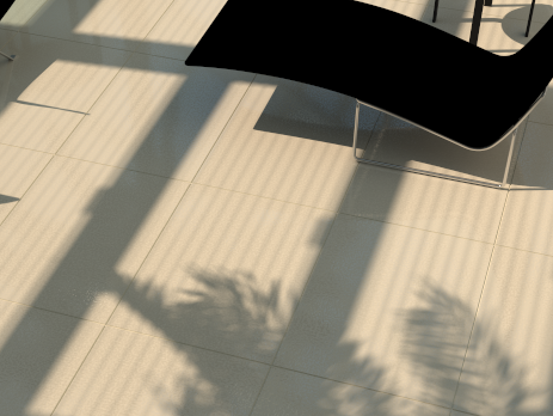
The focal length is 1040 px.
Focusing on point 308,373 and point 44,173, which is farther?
point 44,173

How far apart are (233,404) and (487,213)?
184cm

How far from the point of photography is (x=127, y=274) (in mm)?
5124

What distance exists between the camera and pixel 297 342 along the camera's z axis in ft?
15.7

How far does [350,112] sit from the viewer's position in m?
6.21

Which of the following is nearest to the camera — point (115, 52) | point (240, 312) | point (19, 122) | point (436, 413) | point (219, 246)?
point (436, 413)

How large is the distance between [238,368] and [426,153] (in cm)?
191

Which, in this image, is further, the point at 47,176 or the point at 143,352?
the point at 47,176

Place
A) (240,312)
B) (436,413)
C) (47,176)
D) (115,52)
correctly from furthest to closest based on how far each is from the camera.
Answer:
1. (115,52)
2. (47,176)
3. (240,312)
4. (436,413)

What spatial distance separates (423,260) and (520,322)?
59 cm

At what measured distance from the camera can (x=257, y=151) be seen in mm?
5913

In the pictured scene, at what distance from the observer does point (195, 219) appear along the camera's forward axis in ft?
17.9

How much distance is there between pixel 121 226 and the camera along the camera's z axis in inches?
213

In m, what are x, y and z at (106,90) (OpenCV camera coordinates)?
(-1.03, -0.70, 6.38)

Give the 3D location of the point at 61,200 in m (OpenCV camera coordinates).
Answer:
(-1.15, -0.04, 5.57)

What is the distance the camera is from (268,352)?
4.73 m

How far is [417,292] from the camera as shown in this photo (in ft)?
16.5

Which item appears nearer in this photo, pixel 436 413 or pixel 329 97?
pixel 436 413

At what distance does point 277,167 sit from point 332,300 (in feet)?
3.52

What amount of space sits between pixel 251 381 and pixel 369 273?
36.1 inches

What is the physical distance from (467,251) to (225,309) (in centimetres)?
128

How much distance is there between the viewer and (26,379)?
458 centimetres

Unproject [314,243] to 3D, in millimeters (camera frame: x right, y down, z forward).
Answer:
(193, 184, 5313)
